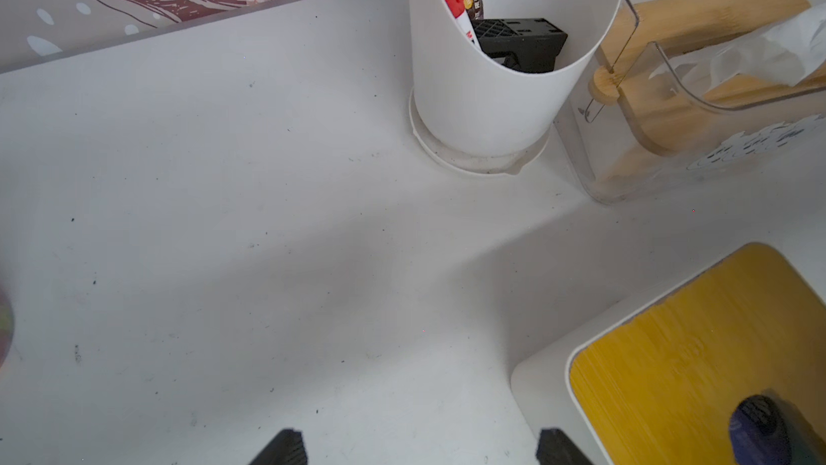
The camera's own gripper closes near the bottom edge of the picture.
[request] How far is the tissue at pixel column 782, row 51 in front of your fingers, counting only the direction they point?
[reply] Around 4.9 in.
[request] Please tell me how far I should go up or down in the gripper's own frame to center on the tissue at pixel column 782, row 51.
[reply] Up: 3.7 in.
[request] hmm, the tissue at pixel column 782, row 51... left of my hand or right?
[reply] Right.
